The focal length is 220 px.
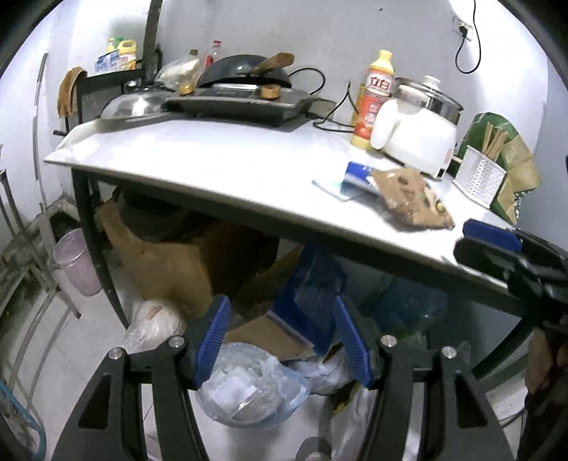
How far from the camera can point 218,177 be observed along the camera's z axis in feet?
0.71

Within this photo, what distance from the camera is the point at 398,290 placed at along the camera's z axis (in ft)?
2.24

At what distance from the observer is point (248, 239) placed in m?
0.72

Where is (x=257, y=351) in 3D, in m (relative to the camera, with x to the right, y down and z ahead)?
(-0.059, 0.278, 0.505)

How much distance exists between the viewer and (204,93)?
1.285 ft

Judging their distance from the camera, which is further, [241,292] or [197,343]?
[241,292]

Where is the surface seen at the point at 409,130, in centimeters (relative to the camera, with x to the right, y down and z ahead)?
(24.6, -21.5, 32.5)

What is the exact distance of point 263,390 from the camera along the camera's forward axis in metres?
0.45

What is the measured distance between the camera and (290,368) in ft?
1.68

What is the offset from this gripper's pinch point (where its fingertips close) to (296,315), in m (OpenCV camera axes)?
(0.033, 0.119, 0.315)

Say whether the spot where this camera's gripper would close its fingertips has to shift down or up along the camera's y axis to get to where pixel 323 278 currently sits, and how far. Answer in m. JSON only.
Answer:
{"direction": "down", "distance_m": 0.059}

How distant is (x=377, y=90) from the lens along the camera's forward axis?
323 millimetres

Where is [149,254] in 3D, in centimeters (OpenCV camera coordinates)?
(-36.0, 3.3, 52.4)

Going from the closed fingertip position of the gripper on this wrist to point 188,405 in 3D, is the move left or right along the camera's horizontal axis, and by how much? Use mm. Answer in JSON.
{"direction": "left", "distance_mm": 29}

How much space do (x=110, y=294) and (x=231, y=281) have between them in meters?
0.43

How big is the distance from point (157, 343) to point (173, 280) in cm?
20.7

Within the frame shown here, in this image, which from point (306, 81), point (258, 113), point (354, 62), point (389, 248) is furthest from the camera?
point (306, 81)

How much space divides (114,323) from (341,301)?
3.293 feet

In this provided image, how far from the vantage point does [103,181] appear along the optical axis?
0.23 m

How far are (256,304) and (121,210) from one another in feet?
1.71

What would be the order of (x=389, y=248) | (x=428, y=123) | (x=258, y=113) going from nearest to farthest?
(x=389, y=248)
(x=428, y=123)
(x=258, y=113)

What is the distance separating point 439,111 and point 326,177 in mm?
303

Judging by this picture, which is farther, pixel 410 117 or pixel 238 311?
pixel 238 311

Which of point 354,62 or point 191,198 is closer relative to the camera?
point 191,198

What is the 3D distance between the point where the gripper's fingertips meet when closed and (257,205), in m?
0.09

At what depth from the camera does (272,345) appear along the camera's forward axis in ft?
1.57

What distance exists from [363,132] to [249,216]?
34.2 centimetres
